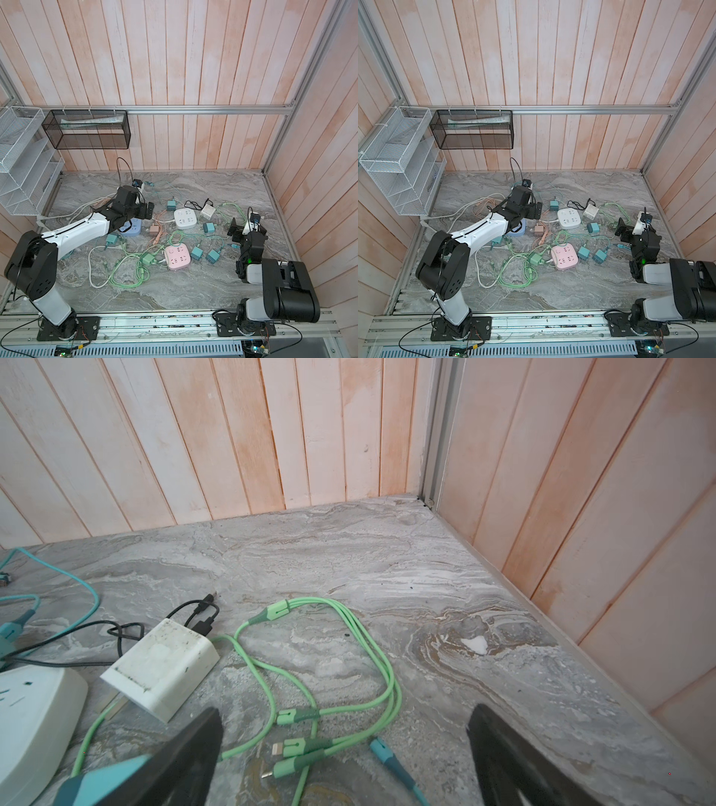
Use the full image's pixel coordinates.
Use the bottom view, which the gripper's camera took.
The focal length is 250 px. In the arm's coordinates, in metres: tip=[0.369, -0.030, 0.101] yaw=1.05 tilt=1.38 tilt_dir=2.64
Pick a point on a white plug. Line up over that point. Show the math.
White plug: at (163, 668)
Spot straight below the gripper: (349, 795)
Offset right in the picture ~ -0.134 m
Offset up in the picture ~ 0.065 m
Picture right, in the arm's axes = (cos(yaw), sin(yaw)) = (cos(1.05), sin(1.05)) = (0.498, 0.867)
Picture up, in the arm's axes = (-sin(yaw), cos(yaw)) = (-0.867, 0.498)
Move = offset right * picture right + offset up * picture up = -0.134 * (0.498, 0.867) + 0.065 * (-0.867, 0.498) = (-0.123, -0.084) m
New position = tip + move = (0.369, -0.030) + (-0.123, -0.084) = (0.246, -0.114) m
Length of the move = sqrt((-0.123)**2 + (-0.084)**2) = 0.149 m
Already lined up (within 0.02 m)? 0.149 >= 0.02, so no
